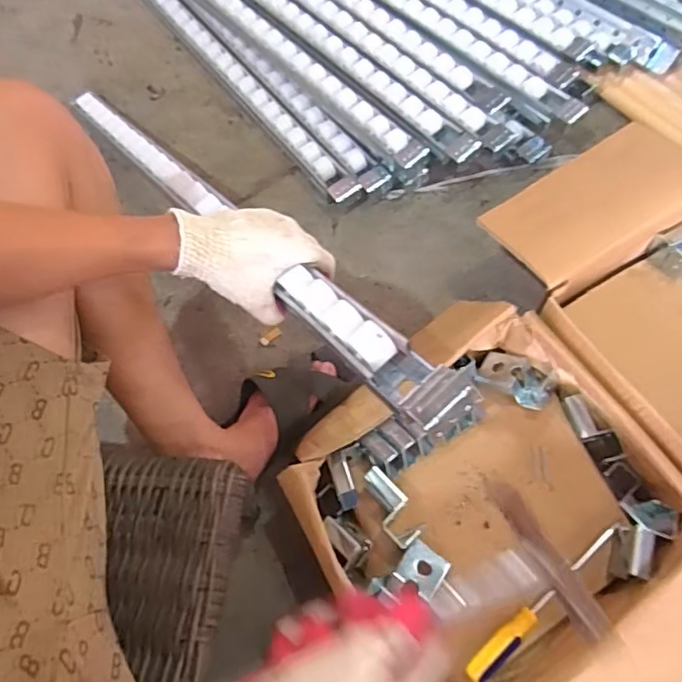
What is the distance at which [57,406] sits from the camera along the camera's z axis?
0.462 m

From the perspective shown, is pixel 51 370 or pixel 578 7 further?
pixel 578 7

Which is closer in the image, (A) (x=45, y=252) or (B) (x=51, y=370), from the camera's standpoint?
(A) (x=45, y=252)

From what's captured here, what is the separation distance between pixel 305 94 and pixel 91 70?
44.5 centimetres

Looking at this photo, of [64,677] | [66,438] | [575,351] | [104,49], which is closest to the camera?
[64,677]

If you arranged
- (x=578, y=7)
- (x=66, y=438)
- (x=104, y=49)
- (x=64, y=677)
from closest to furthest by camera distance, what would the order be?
1. (x=64, y=677)
2. (x=66, y=438)
3. (x=578, y=7)
4. (x=104, y=49)

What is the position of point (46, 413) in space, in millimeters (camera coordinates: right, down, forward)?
(-231, 56, 456)

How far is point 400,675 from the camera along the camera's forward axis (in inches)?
13.24

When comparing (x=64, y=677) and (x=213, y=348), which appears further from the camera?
(x=213, y=348)

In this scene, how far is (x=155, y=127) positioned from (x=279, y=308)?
0.577 meters

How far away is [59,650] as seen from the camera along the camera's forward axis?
15.50 inches

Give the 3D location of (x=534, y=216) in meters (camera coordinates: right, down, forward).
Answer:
(0.238, -0.154, 0.697)

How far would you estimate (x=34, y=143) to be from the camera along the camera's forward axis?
17.58 inches

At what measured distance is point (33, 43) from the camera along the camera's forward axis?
1.069 m

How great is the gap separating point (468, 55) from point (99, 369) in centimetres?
72.6

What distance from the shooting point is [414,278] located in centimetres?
81.1

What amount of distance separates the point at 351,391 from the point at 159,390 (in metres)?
0.224

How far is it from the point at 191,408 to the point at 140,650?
0.716 feet

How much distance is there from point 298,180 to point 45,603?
2.192 feet

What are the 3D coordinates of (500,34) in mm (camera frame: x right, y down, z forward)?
(251, -484, 875)

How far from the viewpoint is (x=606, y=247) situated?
670 millimetres

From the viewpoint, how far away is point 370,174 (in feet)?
2.745

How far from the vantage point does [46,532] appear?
1.393 ft
